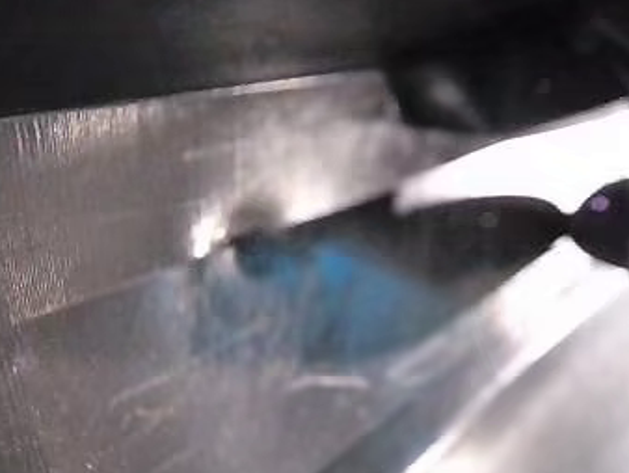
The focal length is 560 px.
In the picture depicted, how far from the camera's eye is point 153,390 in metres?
0.09

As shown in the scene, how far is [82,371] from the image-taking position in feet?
0.27

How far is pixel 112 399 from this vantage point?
0.276 ft

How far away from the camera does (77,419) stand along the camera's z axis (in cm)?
8.0
